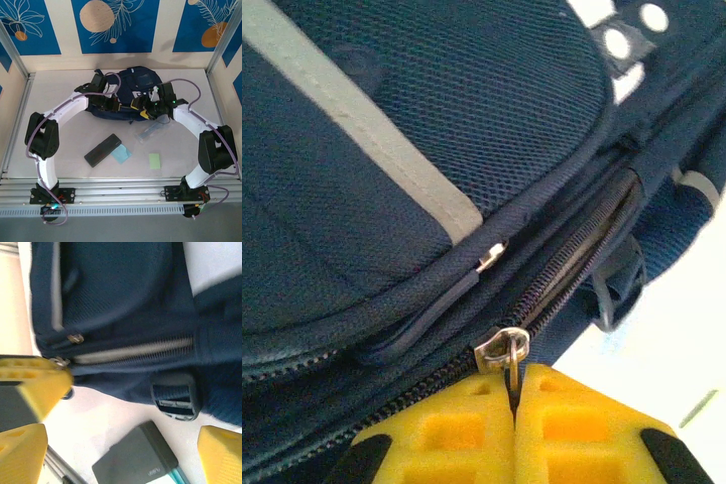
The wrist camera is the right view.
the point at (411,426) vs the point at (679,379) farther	The point at (679,379).
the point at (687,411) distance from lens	0.300 m.
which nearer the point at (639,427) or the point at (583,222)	The point at (639,427).
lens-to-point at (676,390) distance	0.295 m.
